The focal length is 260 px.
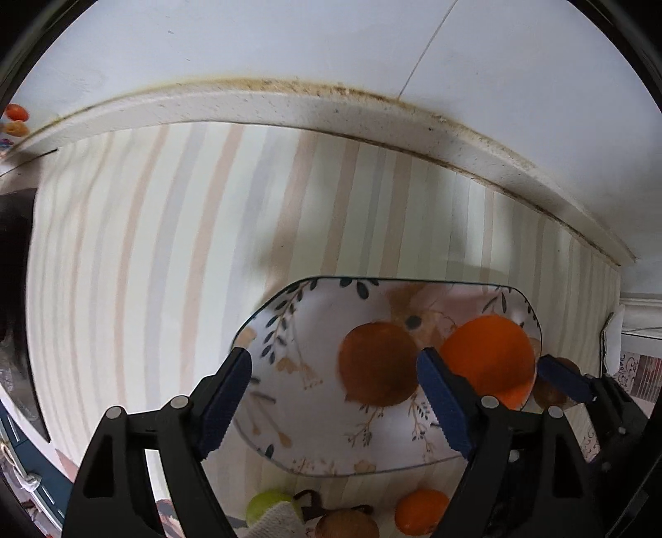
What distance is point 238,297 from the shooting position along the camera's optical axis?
181mm

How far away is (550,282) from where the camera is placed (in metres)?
0.216

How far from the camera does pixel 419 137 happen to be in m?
0.172

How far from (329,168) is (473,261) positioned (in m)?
0.148

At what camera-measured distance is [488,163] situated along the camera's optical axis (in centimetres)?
17.6

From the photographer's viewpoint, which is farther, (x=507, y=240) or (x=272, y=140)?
(x=507, y=240)

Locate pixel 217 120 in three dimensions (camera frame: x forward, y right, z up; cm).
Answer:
(17.4, -10.1, 14.0)

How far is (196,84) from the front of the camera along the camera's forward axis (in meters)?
0.133

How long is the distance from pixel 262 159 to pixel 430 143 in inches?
5.42

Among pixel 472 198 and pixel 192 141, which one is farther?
pixel 472 198

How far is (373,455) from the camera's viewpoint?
0.569 ft

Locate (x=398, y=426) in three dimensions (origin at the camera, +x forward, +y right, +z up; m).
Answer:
(0.186, 0.056, -0.124)

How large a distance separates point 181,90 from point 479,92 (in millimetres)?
221

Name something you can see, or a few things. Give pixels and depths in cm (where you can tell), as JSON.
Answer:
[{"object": "floral plate", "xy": [323, 451], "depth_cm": 17.1}, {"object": "green fruit", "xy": [269, 505]}, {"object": "brown round fruit", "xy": [379, 364]}, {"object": "big orange", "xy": [488, 355], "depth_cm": 12.9}]

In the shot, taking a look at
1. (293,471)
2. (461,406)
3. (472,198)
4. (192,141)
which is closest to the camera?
(461,406)

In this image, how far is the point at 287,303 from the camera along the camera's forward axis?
0.162 meters

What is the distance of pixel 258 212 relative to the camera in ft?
0.599

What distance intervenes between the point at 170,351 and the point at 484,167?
31.8cm
